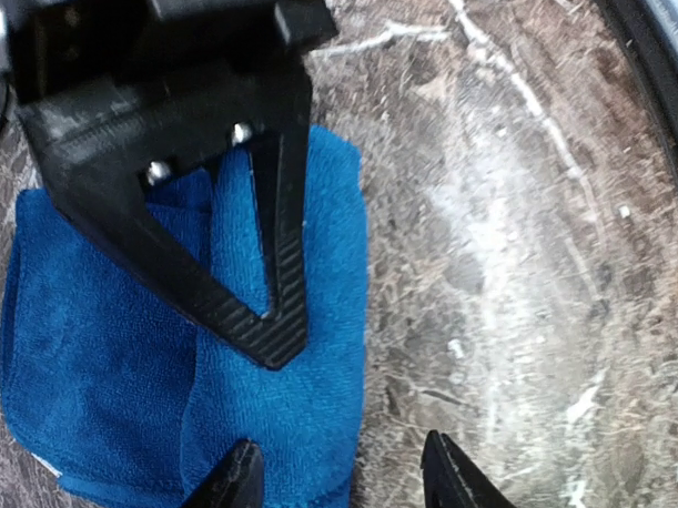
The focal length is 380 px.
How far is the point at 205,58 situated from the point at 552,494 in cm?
19.8

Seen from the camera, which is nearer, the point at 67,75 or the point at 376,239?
the point at 67,75

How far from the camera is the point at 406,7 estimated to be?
16.9 cm

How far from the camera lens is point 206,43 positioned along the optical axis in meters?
0.063

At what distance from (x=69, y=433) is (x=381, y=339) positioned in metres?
0.144

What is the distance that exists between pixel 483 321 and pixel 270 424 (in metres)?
0.090

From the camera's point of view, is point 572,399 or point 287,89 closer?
point 287,89

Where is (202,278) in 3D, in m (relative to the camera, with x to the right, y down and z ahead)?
(-0.031, 0.006, 0.084)

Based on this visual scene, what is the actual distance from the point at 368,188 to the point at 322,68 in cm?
6.5

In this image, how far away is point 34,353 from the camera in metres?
0.139

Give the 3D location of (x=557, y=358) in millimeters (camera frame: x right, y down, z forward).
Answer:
(90, 43, 136)

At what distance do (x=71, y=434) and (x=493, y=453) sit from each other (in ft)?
0.591

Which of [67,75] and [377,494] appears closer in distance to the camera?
[67,75]

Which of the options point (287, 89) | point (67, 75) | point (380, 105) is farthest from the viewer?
point (380, 105)

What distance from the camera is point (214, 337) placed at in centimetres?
9.2

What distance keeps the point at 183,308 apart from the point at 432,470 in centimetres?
7.0

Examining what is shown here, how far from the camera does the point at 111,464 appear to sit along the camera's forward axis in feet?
0.405

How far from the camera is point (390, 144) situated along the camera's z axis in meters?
0.156

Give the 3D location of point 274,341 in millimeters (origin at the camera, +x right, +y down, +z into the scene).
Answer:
(-17, 24, 100)

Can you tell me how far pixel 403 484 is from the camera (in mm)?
132

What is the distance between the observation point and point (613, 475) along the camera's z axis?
0.123m

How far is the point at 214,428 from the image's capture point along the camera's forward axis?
9.4 cm

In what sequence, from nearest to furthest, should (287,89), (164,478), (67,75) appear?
(67,75), (287,89), (164,478)
